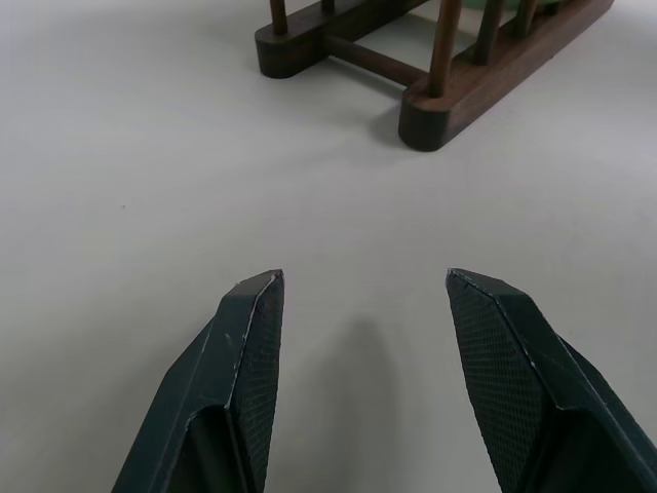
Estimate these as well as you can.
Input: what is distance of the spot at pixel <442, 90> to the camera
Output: Its depth is about 17.3 cm.
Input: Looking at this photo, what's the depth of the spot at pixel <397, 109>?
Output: Approximately 20.4 cm.
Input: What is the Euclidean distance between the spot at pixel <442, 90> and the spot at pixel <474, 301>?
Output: That's roughly 12.0 cm.
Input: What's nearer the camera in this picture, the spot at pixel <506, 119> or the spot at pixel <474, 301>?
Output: The spot at pixel <474, 301> is closer.
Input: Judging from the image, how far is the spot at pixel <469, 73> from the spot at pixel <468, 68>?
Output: 0.5 cm
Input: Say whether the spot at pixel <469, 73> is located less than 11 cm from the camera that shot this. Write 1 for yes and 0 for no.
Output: 0
